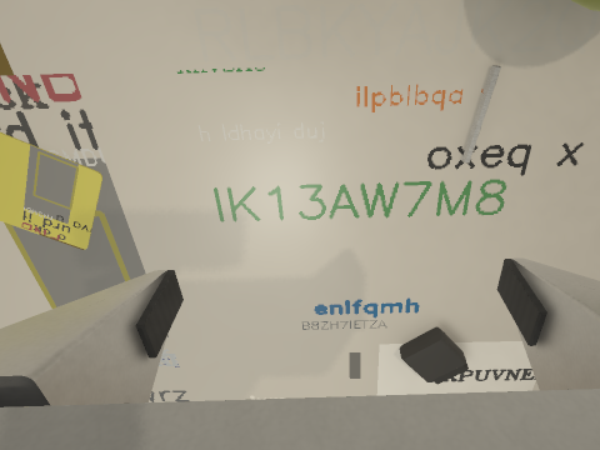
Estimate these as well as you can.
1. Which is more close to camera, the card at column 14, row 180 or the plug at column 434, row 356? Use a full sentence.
Comparing the card at column 14, row 180 and the plug at column 434, row 356, the smaller distance from the camera belongs to the card.
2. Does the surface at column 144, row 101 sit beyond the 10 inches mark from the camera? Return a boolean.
false
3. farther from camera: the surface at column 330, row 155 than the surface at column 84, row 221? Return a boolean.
false
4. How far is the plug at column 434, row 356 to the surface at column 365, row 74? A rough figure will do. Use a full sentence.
Measured point to point, the plug at column 434, row 356 and the surface at column 365, row 74 are 7 inches apart.
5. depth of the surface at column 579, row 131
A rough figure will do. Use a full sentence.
Measured from the camera, the surface at column 579, row 131 is 7 inches away.
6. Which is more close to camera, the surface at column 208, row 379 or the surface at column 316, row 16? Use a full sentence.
Comparing the surface at column 208, row 379 and the surface at column 316, row 16, the smaller distance from the camera belongs to the surface at column 316, row 16.
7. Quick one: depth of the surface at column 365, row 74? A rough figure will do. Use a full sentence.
Looking through the camera, the surface at column 365, row 74 is about 7 inches away.
